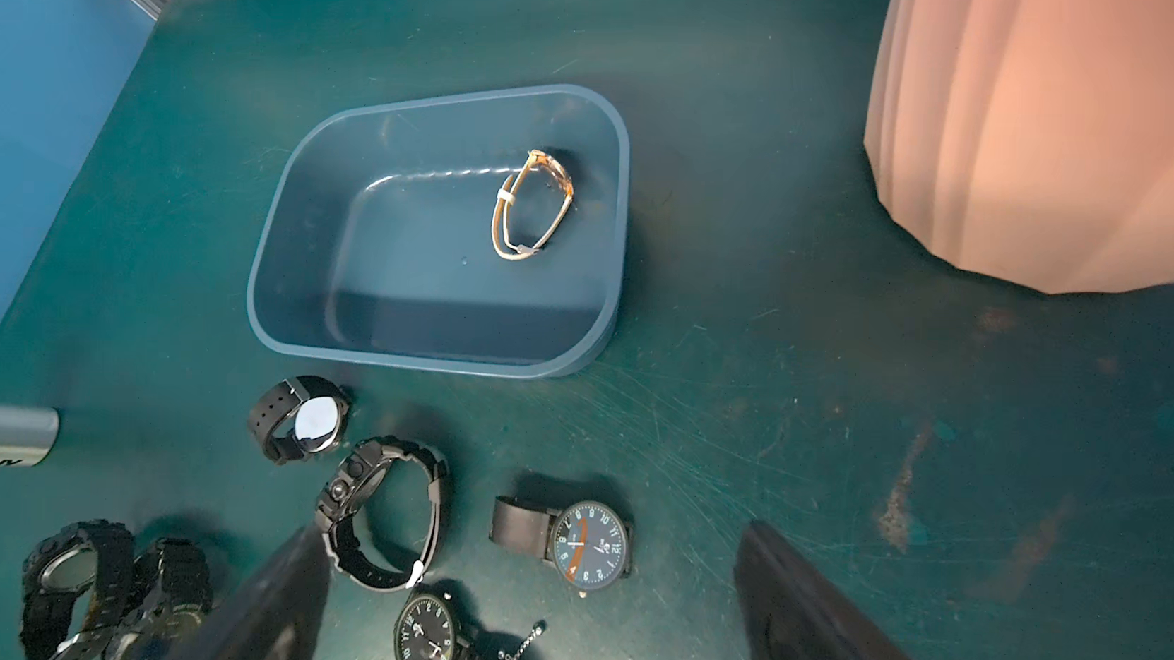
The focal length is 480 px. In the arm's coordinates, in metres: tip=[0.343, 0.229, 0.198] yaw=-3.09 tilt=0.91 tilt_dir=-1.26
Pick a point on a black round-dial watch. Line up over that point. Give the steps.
Black round-dial watch: pixel (578, 538)
Spot straight below the gripper: (625, 532)
Error right in the image ~ -0.023 m
Error up in the image ~ -0.003 m
Image right, in the arm's axes = (cos(yaw), sin(yaw)) = (cos(-3.09), sin(-3.09)) = (-0.999, -0.052)
Image up, in the arm's axes = (-sin(yaw), cos(yaw)) = (0.052, -0.999)
Move = error right * image right + error up * image up = -0.023 * (-0.999, -0.052) + (-0.003) * (0.052, -0.999) = (0.023, 0.004) m
New position = tip + move = (0.343, 0.229) + (0.023, 0.004) = (0.366, 0.233) m
Distance to move = sqrt(0.023**2 + 0.004**2) = 0.023 m
Already lined up (within 0.02 m)? 0.023 >= 0.02, so no
